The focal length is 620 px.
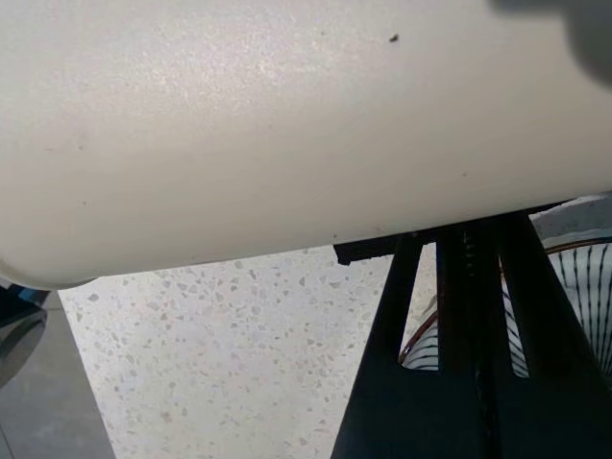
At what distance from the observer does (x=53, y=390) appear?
1676 mm

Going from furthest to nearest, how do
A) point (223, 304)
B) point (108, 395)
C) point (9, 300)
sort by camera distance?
point (9, 300) → point (108, 395) → point (223, 304)

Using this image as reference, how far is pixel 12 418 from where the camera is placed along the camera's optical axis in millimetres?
1770

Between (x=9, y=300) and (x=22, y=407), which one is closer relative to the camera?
(x=9, y=300)

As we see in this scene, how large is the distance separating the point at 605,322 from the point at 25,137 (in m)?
0.22

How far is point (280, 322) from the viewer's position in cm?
27.5

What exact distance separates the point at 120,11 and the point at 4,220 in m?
0.03

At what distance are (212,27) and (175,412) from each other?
0.890 feet

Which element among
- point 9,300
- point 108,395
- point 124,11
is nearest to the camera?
point 124,11

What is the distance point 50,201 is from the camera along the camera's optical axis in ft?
0.25

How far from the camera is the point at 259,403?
295 mm

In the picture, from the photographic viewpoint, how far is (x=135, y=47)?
6.6 cm

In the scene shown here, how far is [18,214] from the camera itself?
7.6 cm

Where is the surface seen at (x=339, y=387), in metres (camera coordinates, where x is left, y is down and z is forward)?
(-0.016, 0.071, 0.283)

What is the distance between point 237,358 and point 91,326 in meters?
0.07

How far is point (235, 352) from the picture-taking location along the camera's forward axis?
0.29m

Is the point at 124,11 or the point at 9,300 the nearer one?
the point at 124,11

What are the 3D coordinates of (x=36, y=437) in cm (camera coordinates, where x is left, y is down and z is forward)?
(69.9, 54.8, 177.3)

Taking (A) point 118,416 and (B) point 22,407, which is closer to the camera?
(A) point 118,416

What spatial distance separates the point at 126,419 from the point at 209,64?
0.28 meters

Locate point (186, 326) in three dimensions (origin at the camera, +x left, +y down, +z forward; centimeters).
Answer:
(5.1, 4.3, 28.7)

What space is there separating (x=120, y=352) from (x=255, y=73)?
0.852 ft

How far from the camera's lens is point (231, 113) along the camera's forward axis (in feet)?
0.22
